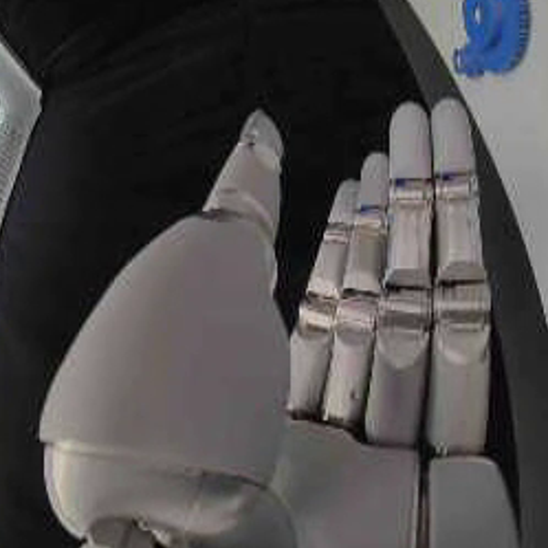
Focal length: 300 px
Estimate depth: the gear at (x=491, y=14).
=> 11.9cm
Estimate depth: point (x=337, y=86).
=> 78.2cm
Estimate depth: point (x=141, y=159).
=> 96.8cm
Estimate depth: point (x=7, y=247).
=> 120.8cm
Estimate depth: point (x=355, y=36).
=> 80.6cm
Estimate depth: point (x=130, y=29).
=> 122.2cm
